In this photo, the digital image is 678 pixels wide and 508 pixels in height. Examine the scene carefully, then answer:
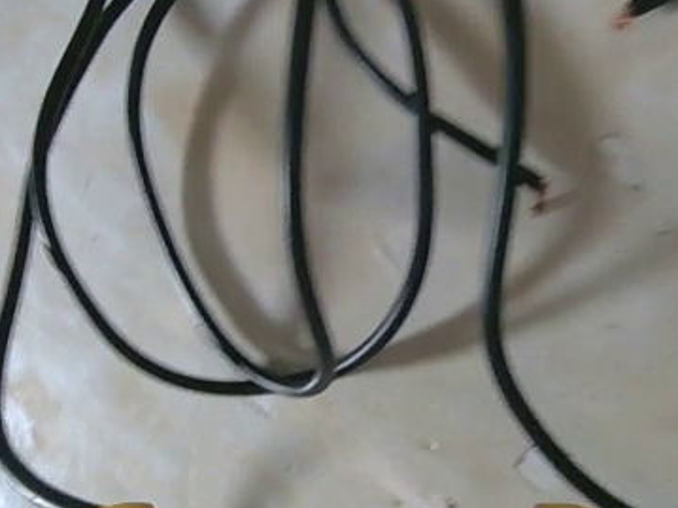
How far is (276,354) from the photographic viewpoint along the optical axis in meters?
0.148

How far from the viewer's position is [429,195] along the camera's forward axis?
0.438 feet

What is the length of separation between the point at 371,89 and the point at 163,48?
0.047 meters

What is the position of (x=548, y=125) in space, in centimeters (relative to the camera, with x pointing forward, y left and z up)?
(12.7, -3.6, 2.2)

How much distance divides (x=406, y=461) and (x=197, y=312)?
0.051 m

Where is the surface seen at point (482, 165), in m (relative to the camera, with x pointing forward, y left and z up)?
(0.131, -0.025, 0.016)

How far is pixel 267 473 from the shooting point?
14.9 cm

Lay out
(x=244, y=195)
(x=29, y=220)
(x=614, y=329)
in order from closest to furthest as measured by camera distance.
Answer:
(x=614, y=329)
(x=244, y=195)
(x=29, y=220)

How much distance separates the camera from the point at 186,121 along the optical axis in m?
0.153

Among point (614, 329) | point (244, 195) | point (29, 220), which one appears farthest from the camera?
point (29, 220)

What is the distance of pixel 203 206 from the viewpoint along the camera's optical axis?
6.01 inches

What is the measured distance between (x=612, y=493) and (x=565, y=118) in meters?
0.064

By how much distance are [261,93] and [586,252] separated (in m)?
0.069

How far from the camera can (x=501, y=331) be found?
13.1 centimetres

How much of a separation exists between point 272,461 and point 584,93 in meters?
0.091

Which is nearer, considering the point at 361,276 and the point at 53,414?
the point at 361,276

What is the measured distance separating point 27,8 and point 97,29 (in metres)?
0.021

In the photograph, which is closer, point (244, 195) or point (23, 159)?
point (244, 195)

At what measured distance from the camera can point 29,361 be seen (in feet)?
0.561

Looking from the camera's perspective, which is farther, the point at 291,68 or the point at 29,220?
the point at 29,220

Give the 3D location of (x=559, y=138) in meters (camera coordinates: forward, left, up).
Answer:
(0.127, -0.038, 0.020)

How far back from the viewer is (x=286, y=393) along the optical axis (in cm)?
14.5

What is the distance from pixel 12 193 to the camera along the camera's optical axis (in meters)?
0.171
